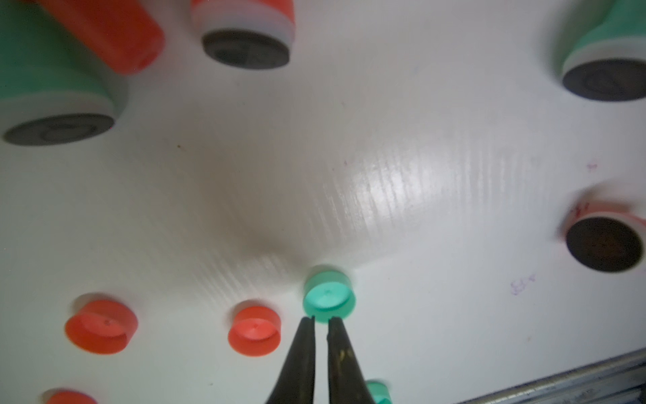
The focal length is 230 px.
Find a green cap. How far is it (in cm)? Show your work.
Location: (328, 297)
Edges: (302, 302), (352, 290)
Span in pixels = √((352 − 302)² + (302 − 290)²) = 51 px
Actual span ≈ 2.5 cm
Distance = focal length × actual span / span in pixels = 230 × 2.5 / 51 = 11.3 cm
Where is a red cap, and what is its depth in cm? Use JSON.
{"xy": [254, 331], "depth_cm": 12.1}
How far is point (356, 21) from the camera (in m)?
0.07
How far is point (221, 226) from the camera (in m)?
0.10
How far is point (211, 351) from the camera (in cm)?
12.7
